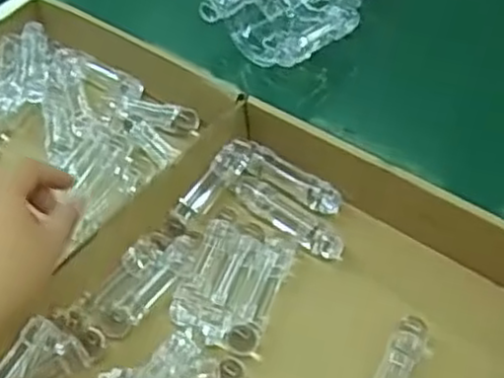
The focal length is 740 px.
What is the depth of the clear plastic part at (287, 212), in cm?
54.3
